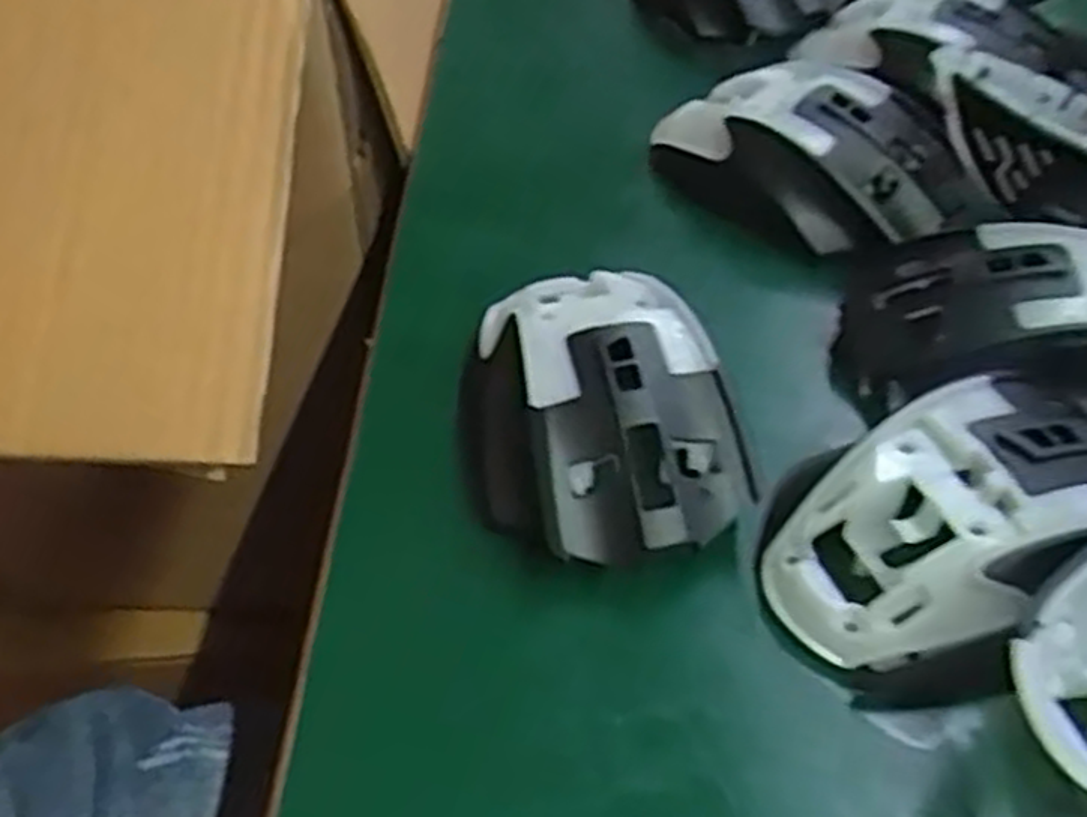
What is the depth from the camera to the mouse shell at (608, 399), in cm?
30.4
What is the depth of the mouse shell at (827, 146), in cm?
39.3
